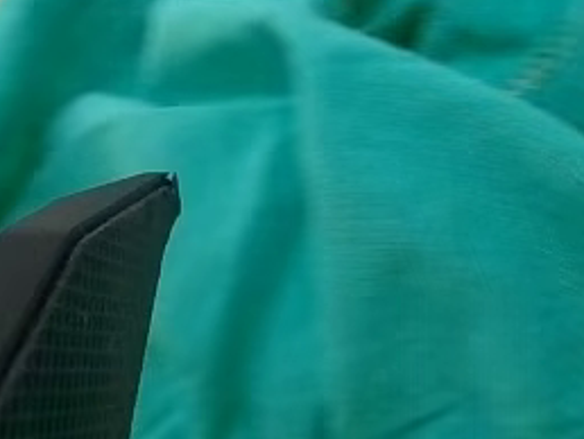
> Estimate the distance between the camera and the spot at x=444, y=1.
about 21.5 cm
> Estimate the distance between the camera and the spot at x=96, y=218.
about 8.5 cm
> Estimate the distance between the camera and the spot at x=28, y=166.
about 21.9 cm
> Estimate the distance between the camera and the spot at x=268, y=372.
about 16.1 cm
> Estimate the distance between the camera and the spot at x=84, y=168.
about 20.7 cm
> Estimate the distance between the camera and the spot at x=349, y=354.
about 15.4 cm
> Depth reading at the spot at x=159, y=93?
about 22.2 cm
